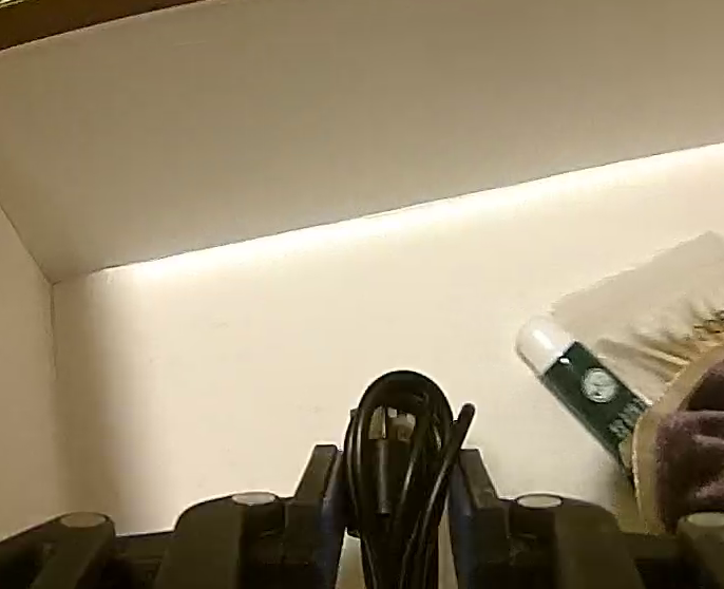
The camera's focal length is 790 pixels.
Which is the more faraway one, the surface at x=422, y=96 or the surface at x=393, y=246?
The surface at x=393, y=246.

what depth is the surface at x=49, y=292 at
9.7 inches.

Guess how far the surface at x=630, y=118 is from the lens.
10.1 inches.

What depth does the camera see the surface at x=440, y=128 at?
9.2 inches.

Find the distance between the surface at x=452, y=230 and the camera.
10.5 inches.

